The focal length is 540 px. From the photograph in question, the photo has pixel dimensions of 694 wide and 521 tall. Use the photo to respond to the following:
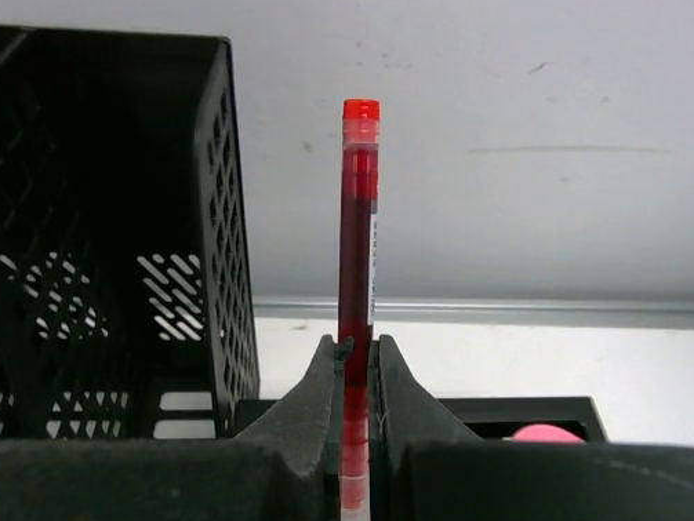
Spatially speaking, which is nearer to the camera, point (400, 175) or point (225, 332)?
point (225, 332)

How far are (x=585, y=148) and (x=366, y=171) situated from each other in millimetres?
362

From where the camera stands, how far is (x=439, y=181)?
0.450 m

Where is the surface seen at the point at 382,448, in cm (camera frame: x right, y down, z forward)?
(0.5, 2.6, 7.5)

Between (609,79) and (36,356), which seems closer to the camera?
(36,356)

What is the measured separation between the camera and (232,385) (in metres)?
0.279

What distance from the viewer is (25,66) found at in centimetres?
22.4

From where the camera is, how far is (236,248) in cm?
28.1

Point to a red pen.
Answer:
(355,246)

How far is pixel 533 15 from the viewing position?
36.0cm

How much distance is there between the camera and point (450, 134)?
0.421 m

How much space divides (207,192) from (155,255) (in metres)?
0.139

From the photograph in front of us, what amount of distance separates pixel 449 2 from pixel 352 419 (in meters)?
0.312

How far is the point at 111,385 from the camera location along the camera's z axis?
1.106 ft

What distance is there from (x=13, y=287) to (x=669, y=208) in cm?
49.8

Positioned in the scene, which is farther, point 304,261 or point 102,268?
point 304,261

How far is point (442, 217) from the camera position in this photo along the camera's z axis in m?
0.474

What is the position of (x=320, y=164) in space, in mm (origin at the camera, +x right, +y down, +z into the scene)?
(-21, -77, 437)
